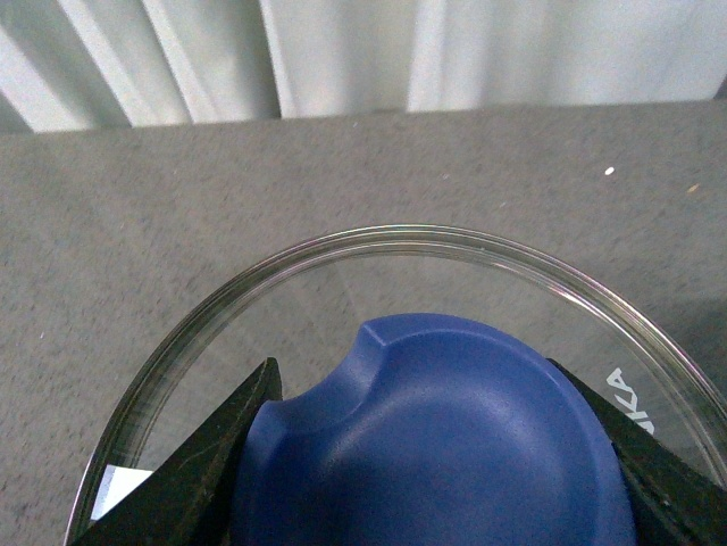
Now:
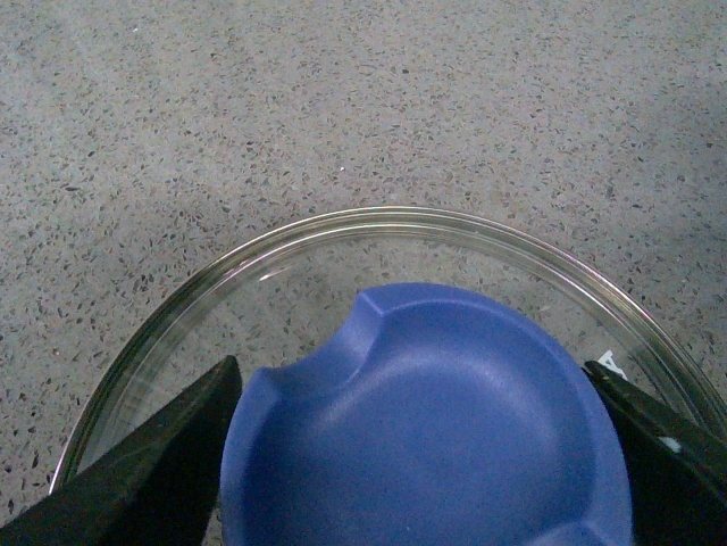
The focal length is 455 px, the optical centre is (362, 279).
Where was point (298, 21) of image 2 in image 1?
hidden
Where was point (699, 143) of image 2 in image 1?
hidden
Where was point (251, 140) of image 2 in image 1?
hidden
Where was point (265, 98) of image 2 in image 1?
hidden
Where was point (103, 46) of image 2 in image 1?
hidden
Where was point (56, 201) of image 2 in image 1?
hidden
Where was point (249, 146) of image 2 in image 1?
hidden
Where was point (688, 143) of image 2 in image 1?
hidden
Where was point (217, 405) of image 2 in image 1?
on the gripper
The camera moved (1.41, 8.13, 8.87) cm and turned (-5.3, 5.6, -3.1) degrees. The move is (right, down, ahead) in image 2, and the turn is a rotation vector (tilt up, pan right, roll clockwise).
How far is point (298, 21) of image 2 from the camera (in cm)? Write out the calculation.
In image 1: hidden, so can't triangulate
Depth ~ 23.8 cm
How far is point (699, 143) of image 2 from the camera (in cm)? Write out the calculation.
In image 1: hidden, so can't triangulate
Depth ~ 18.4 cm
